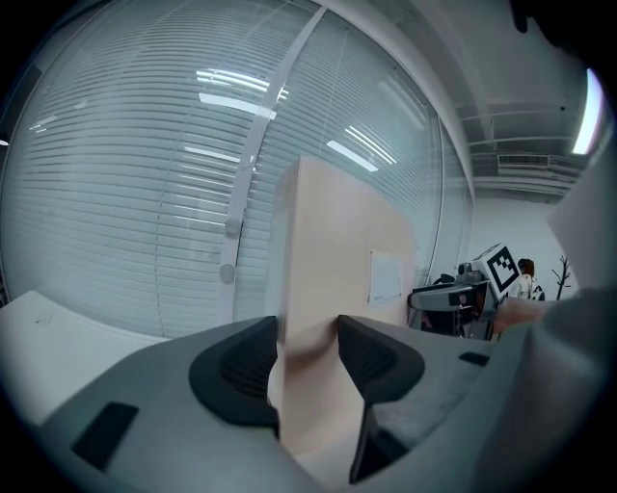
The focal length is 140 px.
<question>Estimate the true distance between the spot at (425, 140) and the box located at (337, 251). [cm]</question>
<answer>approximately 106.3 cm</answer>
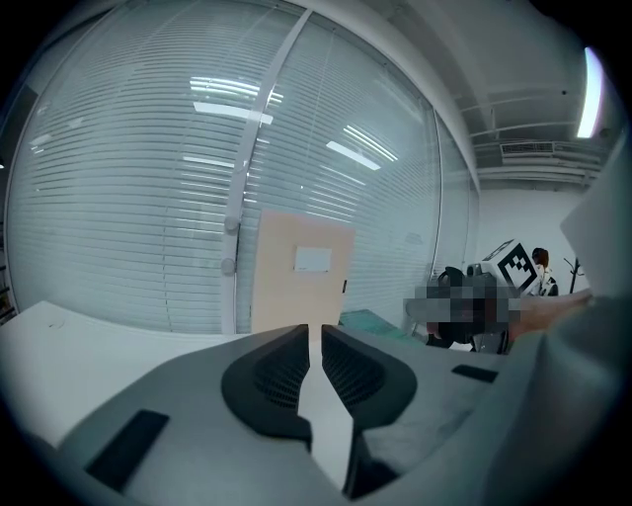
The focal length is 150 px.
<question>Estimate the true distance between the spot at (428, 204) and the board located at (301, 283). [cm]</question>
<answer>approximately 86.6 cm</answer>
